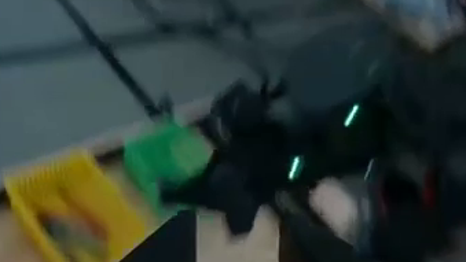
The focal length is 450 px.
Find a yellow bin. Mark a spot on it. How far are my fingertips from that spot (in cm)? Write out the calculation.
Where the fingertips would meet: pixel (243, 236), depth ≈ 11.0 cm
Yellow bin: pixel (66, 187), depth ≈ 58.3 cm
Forward = object depth − fingertip depth = 58.3 − 11.0 = 47.3 cm
Right of the fingertips ≈ -18.8 cm
Down from the fingertips ≈ 1.8 cm
Distance = √(forward² + right² + down²) = √(47.3² + (-18.8)² + 1.8²) = 50.9 cm
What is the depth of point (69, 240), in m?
0.54
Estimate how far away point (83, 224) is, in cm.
56.5
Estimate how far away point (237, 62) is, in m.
2.64
